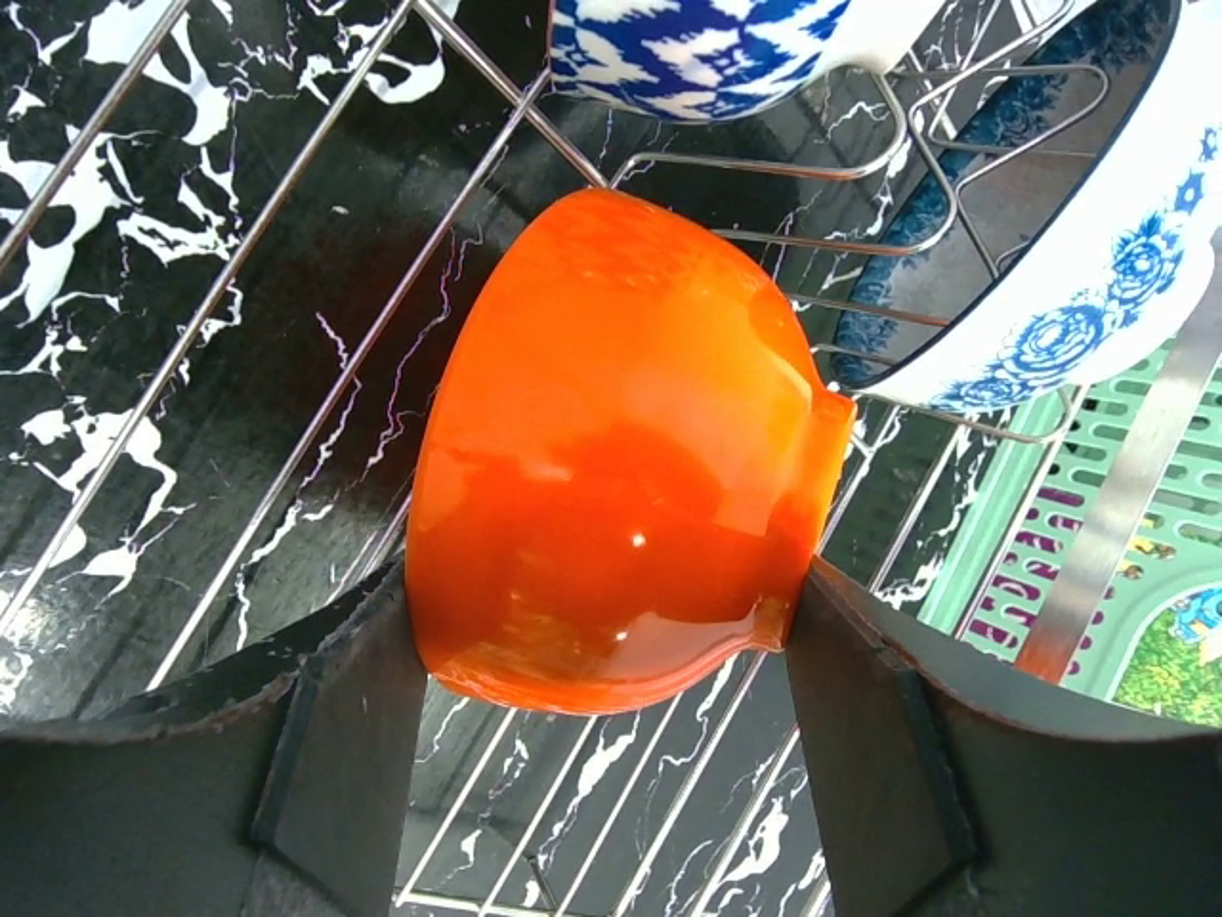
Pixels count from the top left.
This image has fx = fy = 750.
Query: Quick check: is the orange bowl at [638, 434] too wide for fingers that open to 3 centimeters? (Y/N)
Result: Y.
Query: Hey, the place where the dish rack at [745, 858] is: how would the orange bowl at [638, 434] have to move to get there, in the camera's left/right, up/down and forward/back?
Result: 5.6 centimeters right, then 18.7 centimeters down, then 23.3 centimeters forward.
